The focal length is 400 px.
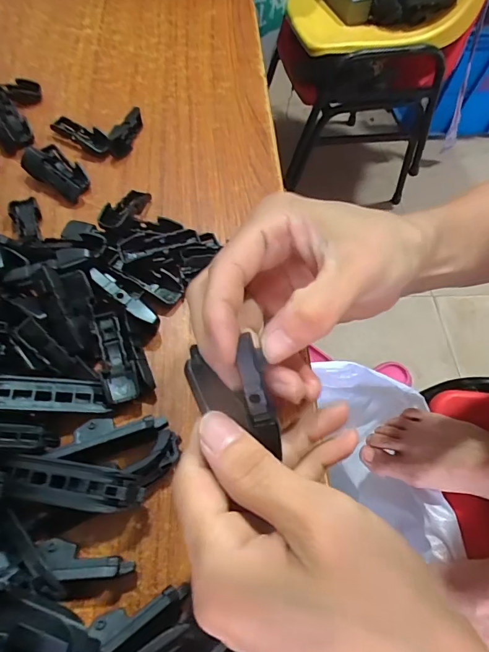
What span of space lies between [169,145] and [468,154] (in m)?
1.298

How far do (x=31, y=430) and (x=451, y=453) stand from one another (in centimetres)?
36.1

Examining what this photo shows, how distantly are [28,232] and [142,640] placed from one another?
24.1 centimetres

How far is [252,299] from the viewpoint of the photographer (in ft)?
0.613

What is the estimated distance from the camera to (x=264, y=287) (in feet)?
0.619

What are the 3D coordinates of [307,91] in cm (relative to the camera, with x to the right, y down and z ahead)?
(13.4, -49.8, 84.3)

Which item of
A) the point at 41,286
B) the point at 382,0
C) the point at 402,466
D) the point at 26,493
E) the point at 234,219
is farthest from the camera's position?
the point at 382,0

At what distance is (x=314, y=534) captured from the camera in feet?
0.370

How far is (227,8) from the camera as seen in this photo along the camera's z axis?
421mm

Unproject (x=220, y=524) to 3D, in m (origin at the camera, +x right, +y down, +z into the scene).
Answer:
(-0.008, 0.062, 0.125)

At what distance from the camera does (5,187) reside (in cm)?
29.4

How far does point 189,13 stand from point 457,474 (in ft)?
1.746

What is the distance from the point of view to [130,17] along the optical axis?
41.0 cm

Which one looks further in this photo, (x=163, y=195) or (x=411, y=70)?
(x=411, y=70)

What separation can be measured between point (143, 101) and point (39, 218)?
15.0 centimetres

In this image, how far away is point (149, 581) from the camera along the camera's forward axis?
184 millimetres

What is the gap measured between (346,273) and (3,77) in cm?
38.6

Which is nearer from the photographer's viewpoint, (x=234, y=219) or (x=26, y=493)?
(x=26, y=493)

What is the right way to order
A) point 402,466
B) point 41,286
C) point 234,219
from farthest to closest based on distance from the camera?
1. point 402,466
2. point 234,219
3. point 41,286

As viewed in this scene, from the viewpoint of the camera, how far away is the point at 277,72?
1147 mm

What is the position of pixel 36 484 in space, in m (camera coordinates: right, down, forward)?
(-0.095, 0.072, 0.181)

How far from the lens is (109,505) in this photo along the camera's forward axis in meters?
0.174

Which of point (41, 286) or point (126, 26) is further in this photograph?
point (126, 26)
